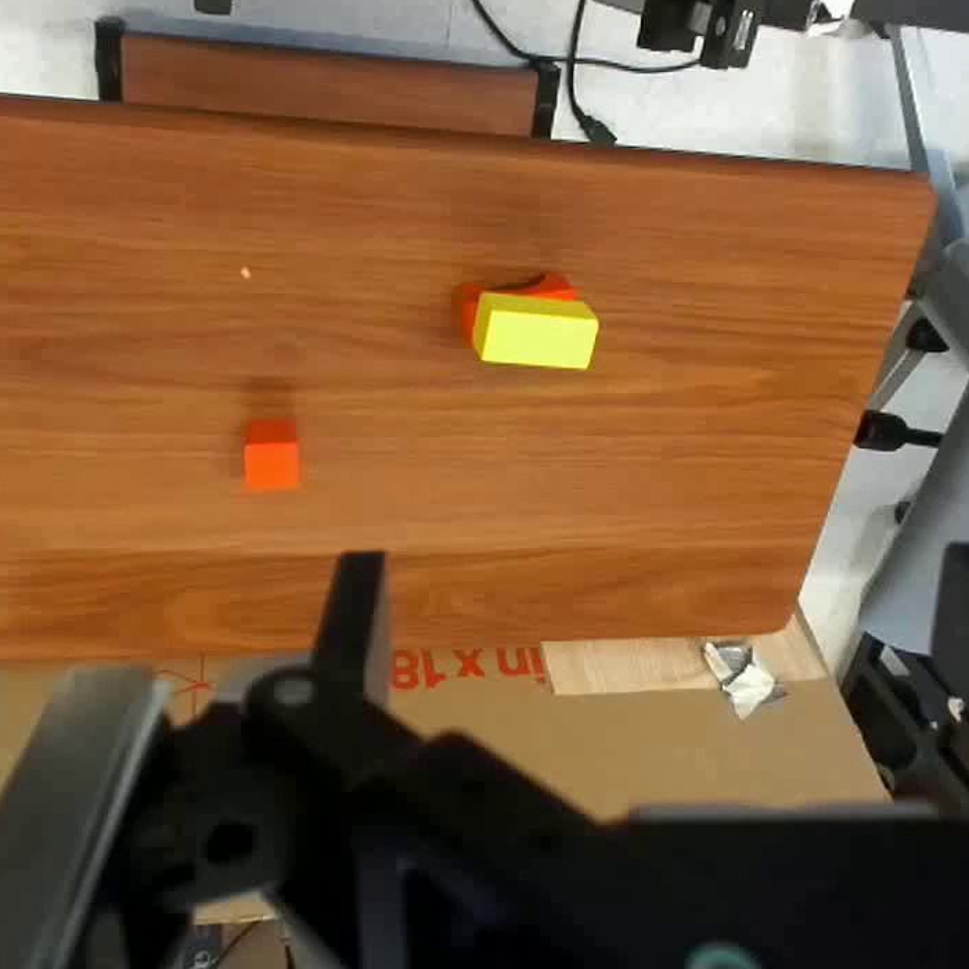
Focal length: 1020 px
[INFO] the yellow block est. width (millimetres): 37
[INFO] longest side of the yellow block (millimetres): 66
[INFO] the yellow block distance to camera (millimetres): 550
